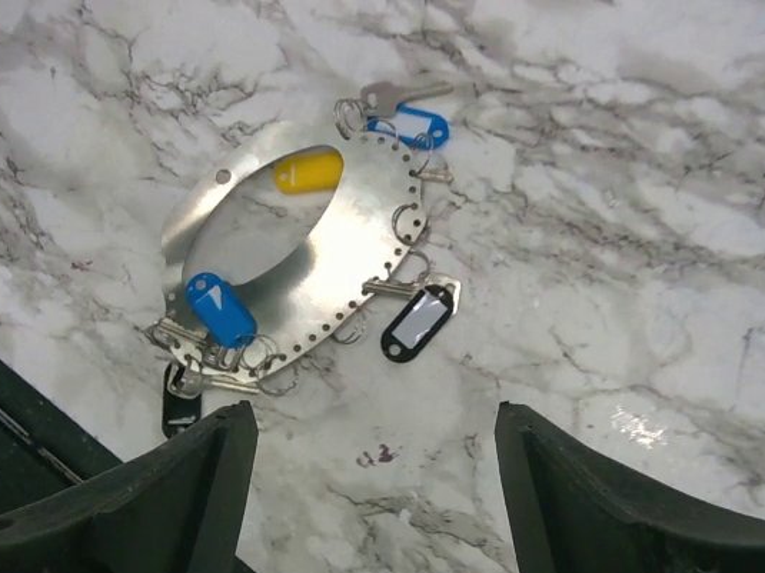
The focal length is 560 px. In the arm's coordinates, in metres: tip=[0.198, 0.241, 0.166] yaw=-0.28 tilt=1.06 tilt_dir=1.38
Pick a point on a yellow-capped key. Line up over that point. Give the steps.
Yellow-capped key: at (299, 172)
Spot straight below the gripper: (430, 434)
Gap right in the image: about -0.072 m
Gap up in the image: about 0.152 m
Image right, in the arm's axes = (cos(yaw), sin(yaw)) = (cos(-0.28), sin(-0.28)) = (0.961, -0.276)
Image up, in the arm's axes = (-sin(yaw), cos(yaw)) = (0.276, 0.961)
Move = gap right * image right + gap up * image up = -0.072 * (0.961, -0.276) + 0.152 * (0.276, 0.961) = (-0.027, 0.166) m
Goal = tip + move = (0.198, 0.241) + (-0.027, 0.166) = (0.171, 0.407) m
Length of the move = sqrt((-0.027)^2 + 0.166^2) = 0.168 m
Already lined up (within 0.02 m)? 0.168 >= 0.02, so no
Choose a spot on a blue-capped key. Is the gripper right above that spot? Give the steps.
Blue-capped key: at (213, 300)
Spot straight below the gripper: (430, 434)
Gap right in the image: about -0.116 m
Gap up in the image: about 0.074 m
Image right, in the arm's axes = (cos(yaw), sin(yaw)) = (cos(-0.28), sin(-0.28)) = (0.961, -0.276)
Image up, in the arm's axes = (-sin(yaw), cos(yaw)) = (0.276, 0.961)
Move = gap right * image right + gap up * image up = -0.116 * (0.961, -0.276) + 0.074 * (0.276, 0.961) = (-0.091, 0.103) m
Goal = tip + move = (0.198, 0.241) + (-0.091, 0.103) = (0.107, 0.344) m
Length of the move = sqrt((-0.091)^2 + 0.103^2) = 0.137 m
Lined up (within 0.02 m)? 0.137 >= 0.02, so no
